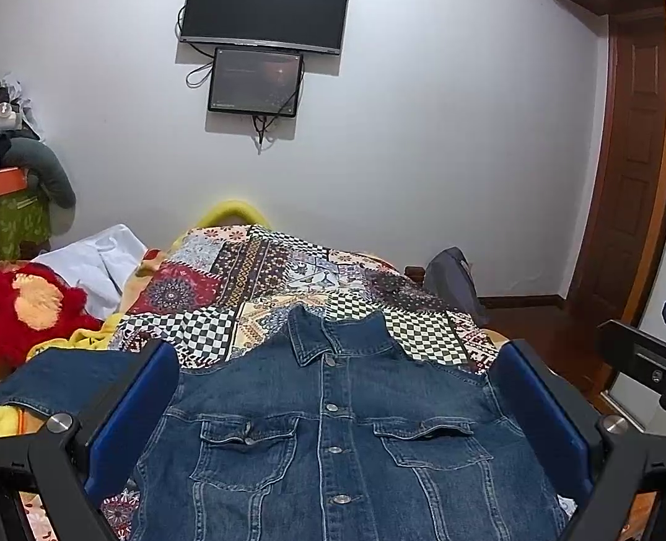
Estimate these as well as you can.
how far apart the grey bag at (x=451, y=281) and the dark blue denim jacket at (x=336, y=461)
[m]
Just about 1.61m.
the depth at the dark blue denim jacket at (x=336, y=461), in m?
I'd say 0.38m.
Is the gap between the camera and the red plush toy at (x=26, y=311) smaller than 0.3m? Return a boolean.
False
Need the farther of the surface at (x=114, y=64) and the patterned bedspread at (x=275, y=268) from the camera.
That's the surface at (x=114, y=64).
